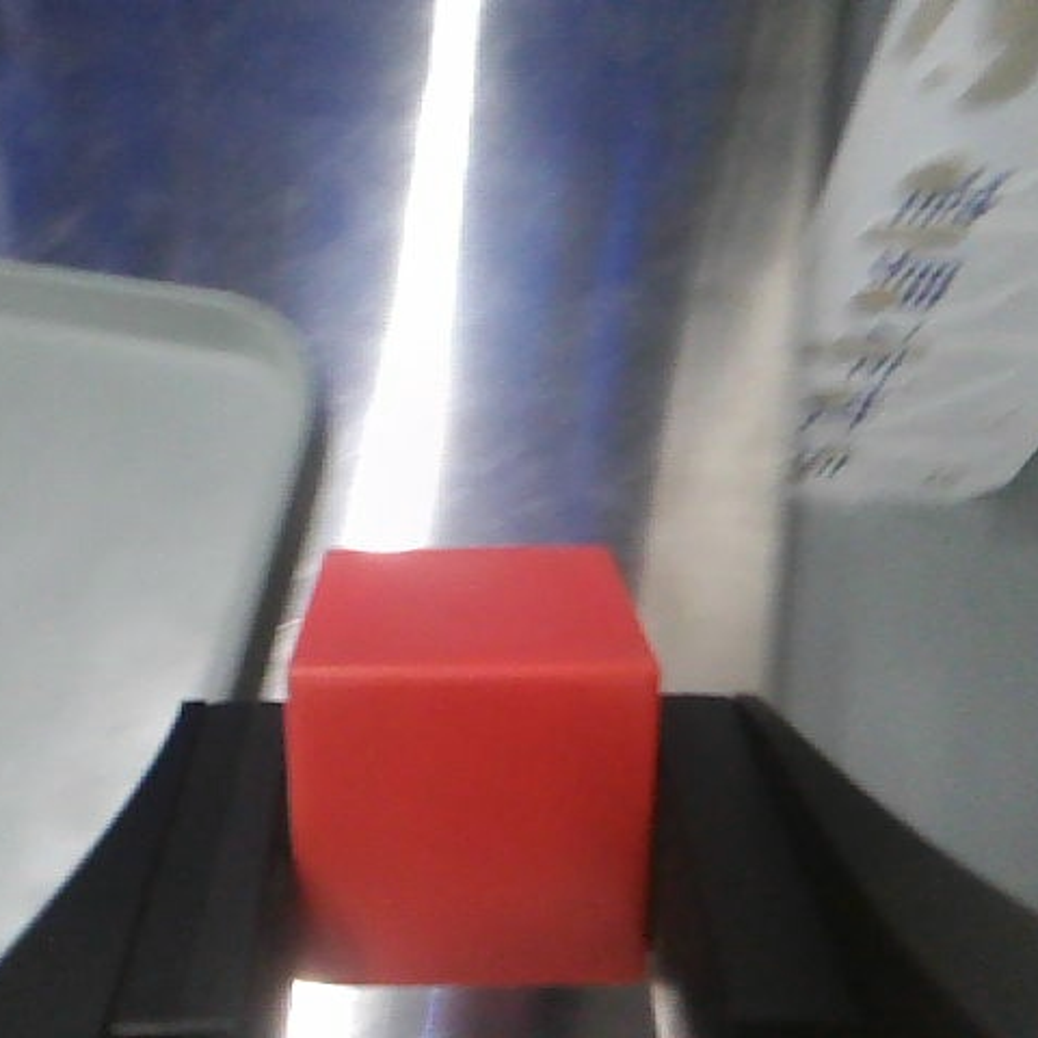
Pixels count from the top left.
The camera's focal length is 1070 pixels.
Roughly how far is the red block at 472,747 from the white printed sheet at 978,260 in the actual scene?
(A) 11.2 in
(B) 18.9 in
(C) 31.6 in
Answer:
(C) 31.6 in
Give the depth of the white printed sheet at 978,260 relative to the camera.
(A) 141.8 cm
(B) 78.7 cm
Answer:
(B) 78.7 cm
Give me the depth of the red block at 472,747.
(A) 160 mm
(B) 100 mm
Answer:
(B) 100 mm
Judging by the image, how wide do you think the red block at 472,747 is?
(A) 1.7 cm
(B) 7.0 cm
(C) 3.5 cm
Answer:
(C) 3.5 cm
